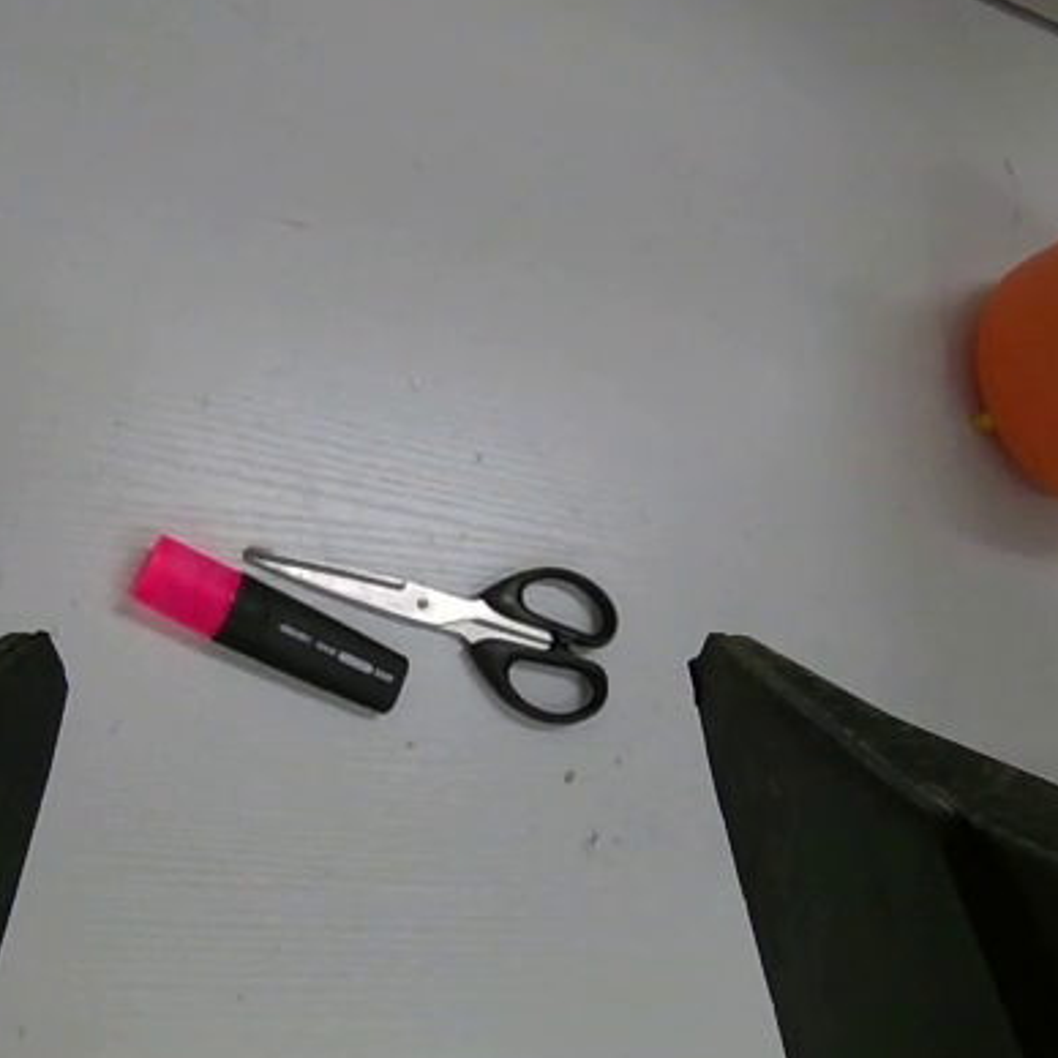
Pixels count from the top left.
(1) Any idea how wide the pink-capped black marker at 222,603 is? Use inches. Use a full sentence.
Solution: The real width of the pink-capped black marker at 222,603 is roughly 1.0 inches.
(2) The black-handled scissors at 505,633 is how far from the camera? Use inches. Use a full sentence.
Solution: The black-handled scissors at 505,633 is at a depth of 16.9 inches.
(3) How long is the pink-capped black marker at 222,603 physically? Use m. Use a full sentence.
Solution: The longest side of the pink-capped black marker at 222,603 is approximately 0.104 meters.
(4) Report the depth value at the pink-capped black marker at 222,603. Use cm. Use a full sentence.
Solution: In this image, the depth of the pink-capped black marker at 222,603 is roughly 37.5 centimeters.
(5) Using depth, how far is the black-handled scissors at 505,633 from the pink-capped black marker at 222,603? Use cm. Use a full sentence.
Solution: The direct distance between the black-handled scissors at 505,633 and the pink-capped black marker at 222,603 works out to 11.9 centimeters.
